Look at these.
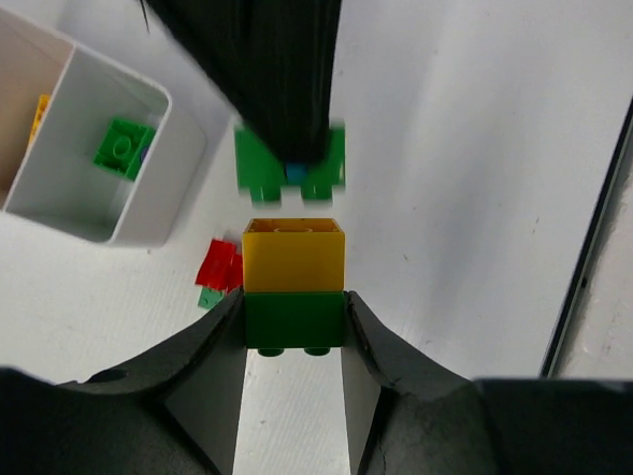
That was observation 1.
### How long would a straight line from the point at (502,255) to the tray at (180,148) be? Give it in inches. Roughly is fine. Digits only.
9

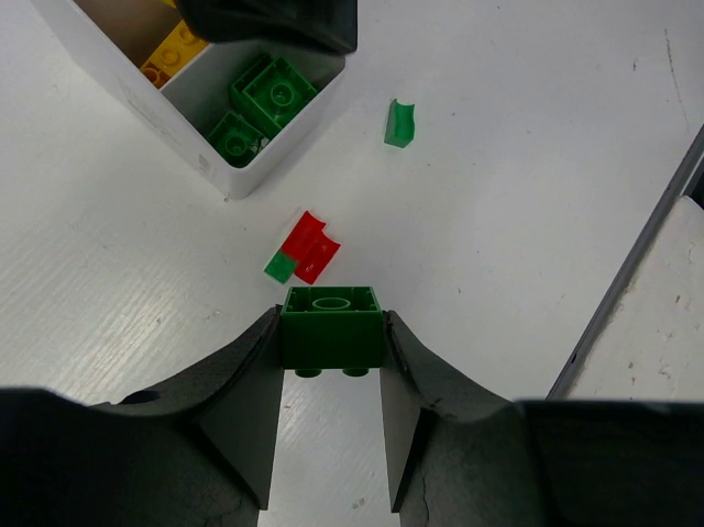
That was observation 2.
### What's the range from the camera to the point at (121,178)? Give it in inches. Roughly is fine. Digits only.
11

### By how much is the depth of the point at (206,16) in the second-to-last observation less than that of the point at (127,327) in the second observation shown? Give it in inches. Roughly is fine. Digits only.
6

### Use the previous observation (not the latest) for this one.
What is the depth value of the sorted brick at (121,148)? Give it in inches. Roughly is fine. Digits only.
10

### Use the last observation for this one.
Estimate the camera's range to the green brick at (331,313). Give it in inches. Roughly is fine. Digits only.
5

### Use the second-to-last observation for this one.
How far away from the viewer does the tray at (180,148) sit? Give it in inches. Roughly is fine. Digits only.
10

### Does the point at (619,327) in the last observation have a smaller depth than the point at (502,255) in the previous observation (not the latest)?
No

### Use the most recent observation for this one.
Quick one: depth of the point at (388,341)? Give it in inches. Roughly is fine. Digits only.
5

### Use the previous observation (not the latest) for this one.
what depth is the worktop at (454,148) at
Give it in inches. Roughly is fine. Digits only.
12

